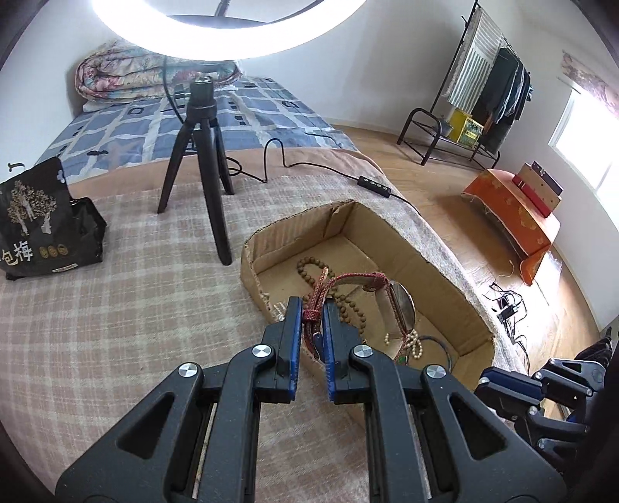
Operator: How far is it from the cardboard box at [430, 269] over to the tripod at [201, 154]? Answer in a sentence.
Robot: The direct distance between the cardboard box at [430, 269] and the tripod at [201, 154] works out to 28.0 cm.
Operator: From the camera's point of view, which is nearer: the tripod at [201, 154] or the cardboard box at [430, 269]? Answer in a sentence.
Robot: Comparing the tripod at [201, 154] and the cardboard box at [430, 269], the smaller distance from the camera belongs to the tripod.
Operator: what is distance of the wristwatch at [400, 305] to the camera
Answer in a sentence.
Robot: From the lens, the wristwatch at [400, 305] is about 11.4 cm away.
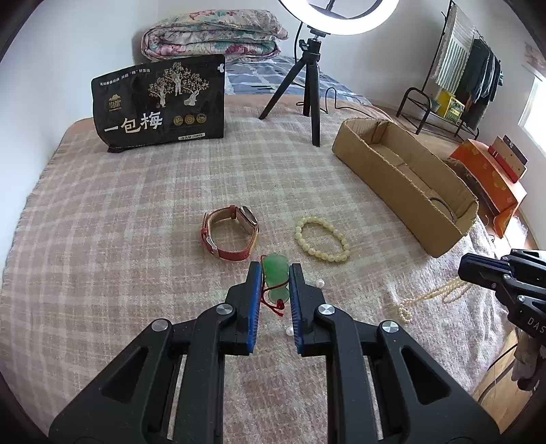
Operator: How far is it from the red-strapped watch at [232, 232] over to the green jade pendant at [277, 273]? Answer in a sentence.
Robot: The direct distance between the red-strapped watch at [232, 232] and the green jade pendant at [277, 273] works out to 11.6 cm.
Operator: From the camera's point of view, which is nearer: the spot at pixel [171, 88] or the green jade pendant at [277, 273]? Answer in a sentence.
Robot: Comparing the spot at pixel [171, 88] and the green jade pendant at [277, 273], the smaller distance from the camera belongs to the green jade pendant at [277, 273].
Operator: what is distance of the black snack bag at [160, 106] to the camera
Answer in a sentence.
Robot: From the lens, the black snack bag at [160, 106] is about 26.9 cm away.
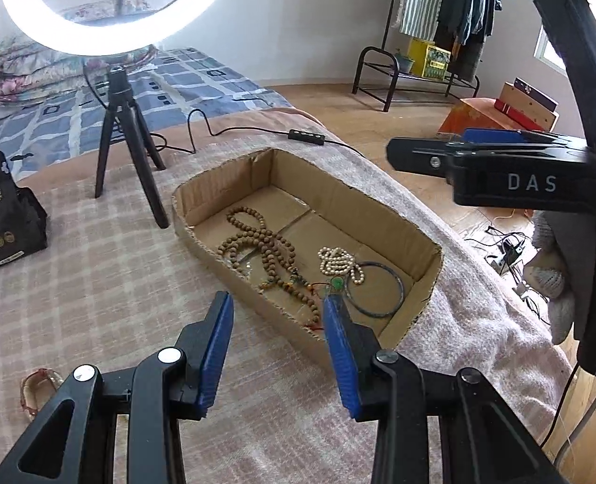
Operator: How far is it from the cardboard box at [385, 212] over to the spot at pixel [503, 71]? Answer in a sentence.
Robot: The direct distance between the cardboard box at [385, 212] and the spot at pixel [503, 71] works out to 293.9 cm.
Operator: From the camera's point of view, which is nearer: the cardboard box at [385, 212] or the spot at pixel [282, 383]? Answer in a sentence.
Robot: Comparing the cardboard box at [385, 212] and the spot at pixel [282, 383], the smaller distance from the camera belongs to the spot at pixel [282, 383].
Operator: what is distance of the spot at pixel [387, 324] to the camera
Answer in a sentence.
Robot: From the lens, the spot at pixel [387, 324] is about 28.1 cm away.
